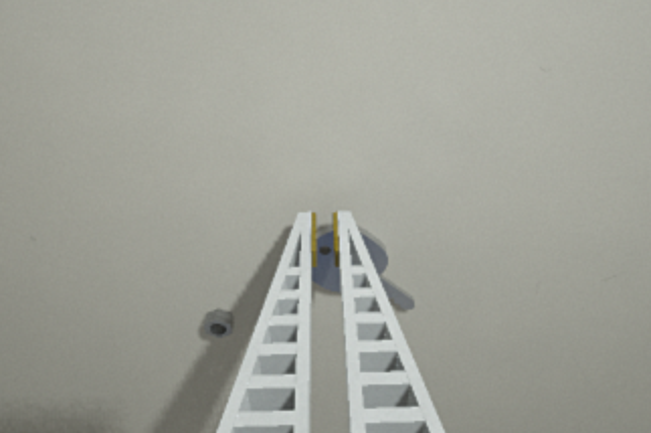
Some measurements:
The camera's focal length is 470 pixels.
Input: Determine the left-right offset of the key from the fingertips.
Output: 1.8 cm to the right
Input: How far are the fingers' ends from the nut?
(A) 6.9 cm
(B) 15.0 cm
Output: A
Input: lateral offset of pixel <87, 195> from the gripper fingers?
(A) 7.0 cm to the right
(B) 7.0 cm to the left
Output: B
